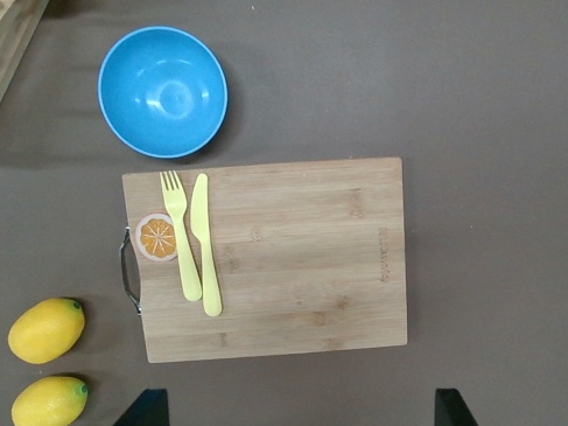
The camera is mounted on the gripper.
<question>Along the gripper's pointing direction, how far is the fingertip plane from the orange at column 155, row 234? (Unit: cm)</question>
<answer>37.3 centimeters</answer>
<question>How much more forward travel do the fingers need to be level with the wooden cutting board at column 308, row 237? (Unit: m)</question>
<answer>0.383 meters</answer>
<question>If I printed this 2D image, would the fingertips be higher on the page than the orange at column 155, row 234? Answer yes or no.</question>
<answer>no</answer>
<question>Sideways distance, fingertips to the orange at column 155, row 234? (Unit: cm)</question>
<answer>left: 19.8 centimeters</answer>
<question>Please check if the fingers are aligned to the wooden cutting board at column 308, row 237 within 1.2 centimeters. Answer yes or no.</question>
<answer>no</answer>
